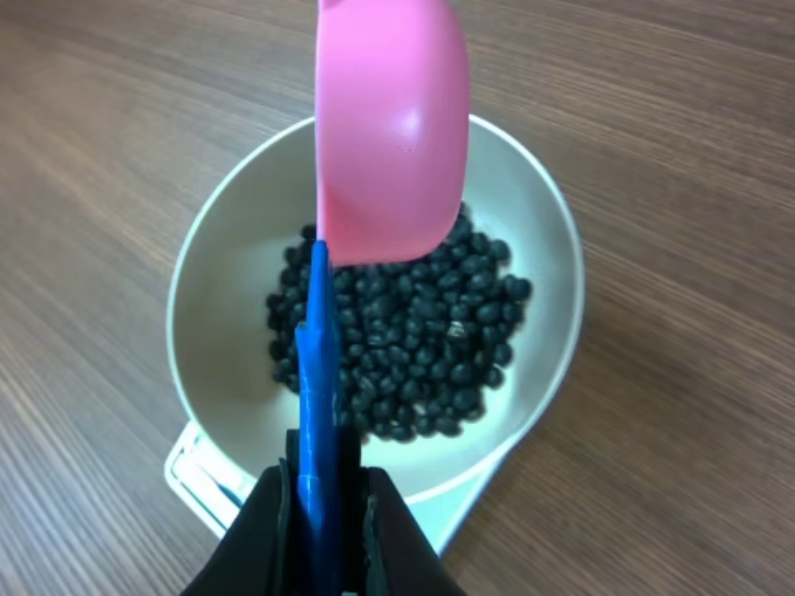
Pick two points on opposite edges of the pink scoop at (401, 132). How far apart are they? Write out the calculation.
Real size ≈ 3.5 cm
Edges: (317, 132), (467, 132)
Apparent size = 467 - 317 = 150 px
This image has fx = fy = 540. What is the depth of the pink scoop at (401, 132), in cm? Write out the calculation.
Depth = focal length · real size / apparent size = 540 · 3.5 / 150 = 12.6 cm
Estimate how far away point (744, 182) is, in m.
0.264
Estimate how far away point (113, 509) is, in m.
0.338
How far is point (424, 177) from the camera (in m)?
0.122
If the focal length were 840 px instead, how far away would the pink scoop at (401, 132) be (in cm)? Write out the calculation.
Depth = focal length · real size / apparent size = 840 · 3.5 / 150 = 19.6 cm
